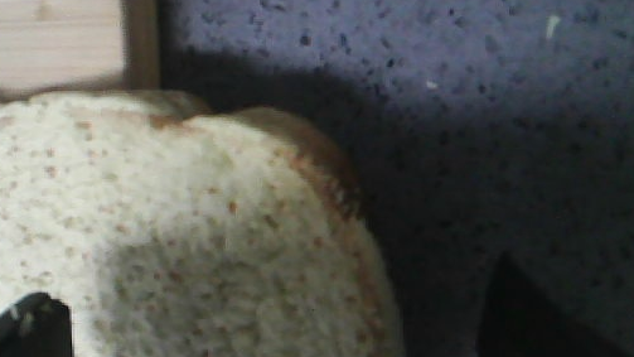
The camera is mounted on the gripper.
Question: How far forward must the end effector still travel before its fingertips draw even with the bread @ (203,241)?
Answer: 0.016 metres along the approach axis.

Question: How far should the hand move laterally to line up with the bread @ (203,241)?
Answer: Looks like 0.015 metres left.

